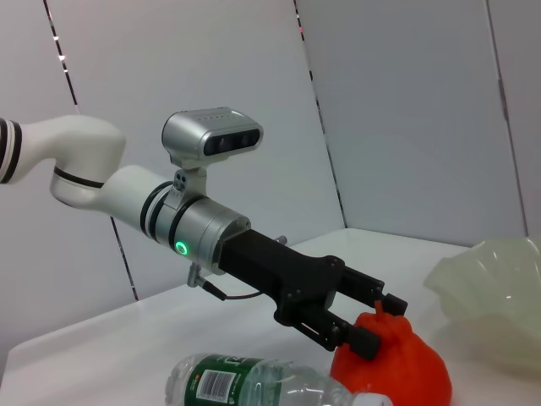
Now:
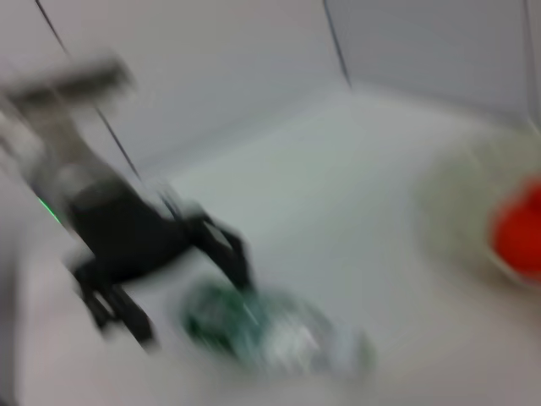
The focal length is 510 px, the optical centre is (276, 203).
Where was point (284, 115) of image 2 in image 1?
[280, 228]
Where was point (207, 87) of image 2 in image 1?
[211, 191]
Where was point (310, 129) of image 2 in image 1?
[304, 245]
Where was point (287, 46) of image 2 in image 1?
[290, 166]
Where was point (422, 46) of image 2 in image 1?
[414, 166]
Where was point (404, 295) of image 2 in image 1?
hidden
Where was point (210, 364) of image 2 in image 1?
out of view
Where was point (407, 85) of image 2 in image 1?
[399, 203]
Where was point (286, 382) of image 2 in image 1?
out of view
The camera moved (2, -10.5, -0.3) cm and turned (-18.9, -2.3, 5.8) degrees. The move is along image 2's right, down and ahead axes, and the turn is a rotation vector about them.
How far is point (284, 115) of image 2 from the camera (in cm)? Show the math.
Same point in image 1: (280, 228)
Lens distortion: small
Corrected for the turn = (280, 228) rotated by (18.9, 2.3, -5.8) degrees = (295, 54)
Parallax in y = 54 - 115 = -61 px
Pixels from centre = 54 - 203 = -149 px
Depth = (focal length · move down - pixels from centre · move ahead) / parallax = (510 · (-10.5) - (-149) · (-0.3)) / (-61) = (-5355 - 44.7) / (-61) = -5399.7 / (-61) = 88.5 cm
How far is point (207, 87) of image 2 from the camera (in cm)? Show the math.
Same point in image 1: (211, 191)
Lens distortion: small
Corrected for the turn = (211, 191) rotated by (18.9, 2.3, -5.8) degrees = (219, 22)
Parallax in y = 22 - 87 = -65 px
Pixels from centre = 22 - 203 = -181 px
Depth = (focal length · move down - pixels from centre · move ahead) / parallax = (510 · (-10.5) - (-181) · (-0.3)) / (-65) = (-5355 - 54.3) / (-65) = -5409.3 / (-65) = 83.2 cm
